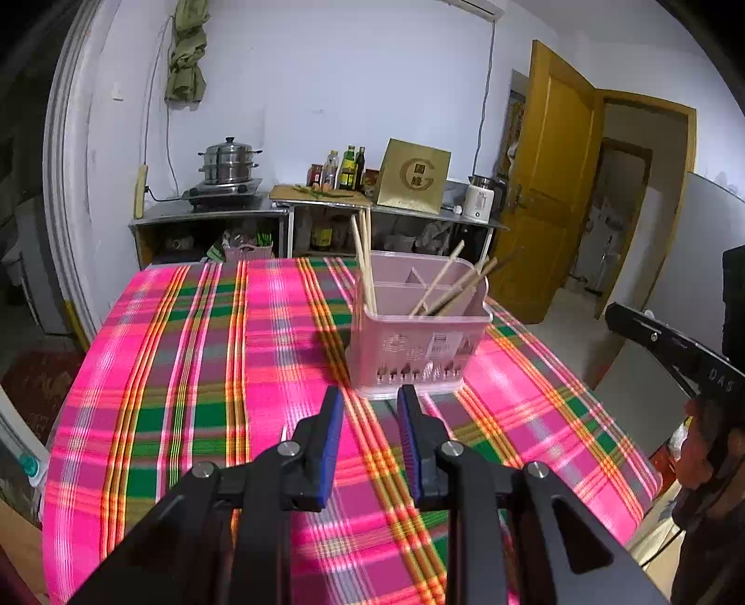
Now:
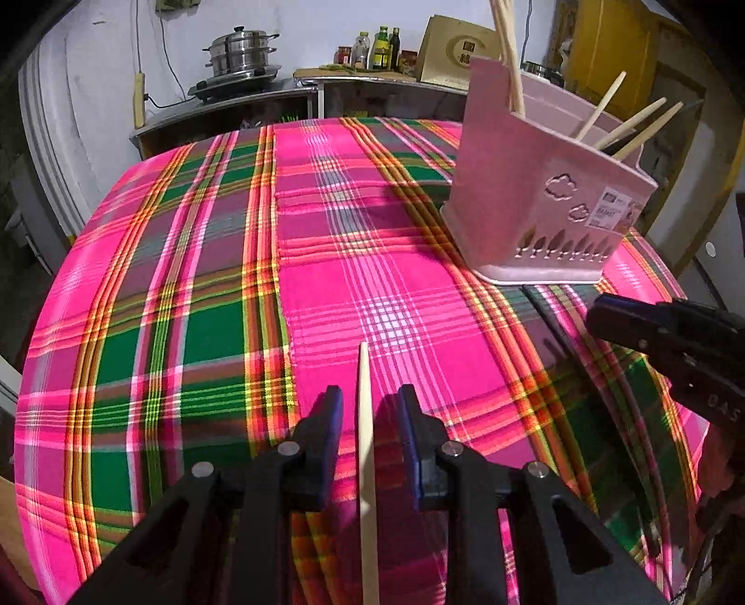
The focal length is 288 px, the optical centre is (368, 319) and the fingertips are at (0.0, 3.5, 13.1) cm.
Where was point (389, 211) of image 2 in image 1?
[313, 351]
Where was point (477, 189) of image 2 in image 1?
[357, 342]
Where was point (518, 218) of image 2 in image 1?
[372, 364]
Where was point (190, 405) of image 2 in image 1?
[197, 449]
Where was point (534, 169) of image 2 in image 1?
[374, 339]
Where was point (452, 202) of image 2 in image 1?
[350, 346]
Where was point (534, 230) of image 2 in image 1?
[385, 367]
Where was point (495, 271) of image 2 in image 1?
[367, 391]
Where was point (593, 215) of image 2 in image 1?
[429, 352]
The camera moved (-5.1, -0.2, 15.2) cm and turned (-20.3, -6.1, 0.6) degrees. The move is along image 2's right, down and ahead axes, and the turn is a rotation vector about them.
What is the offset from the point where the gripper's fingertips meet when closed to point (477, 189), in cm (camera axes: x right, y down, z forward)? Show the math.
Same point in image 1: (357, 342)
Lens distortion: too large to triangulate
Depth by eye ≈ 16.6 cm
Right of the camera ≈ 7.2 cm
Down from the camera ≈ -8.6 cm
Offset = (right, down, depth) - fingertips = (7.2, -8.6, 16.6) - (0.0, 3.5, 13.1) = (7.2, -12.1, 3.5) cm
Between the fingers? no
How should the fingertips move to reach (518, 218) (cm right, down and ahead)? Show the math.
Same point in image 1: (372, 364)
Lens distortion: too large to triangulate
Depth by eye ≈ 14.2 cm
Right of the camera ≈ 8.6 cm
Down from the camera ≈ -5.8 cm
Offset = (right, down, depth) - fingertips = (8.6, -5.8, 14.2) - (0.0, 3.5, 13.1) = (8.6, -9.3, 1.1) cm
Between the fingers? no
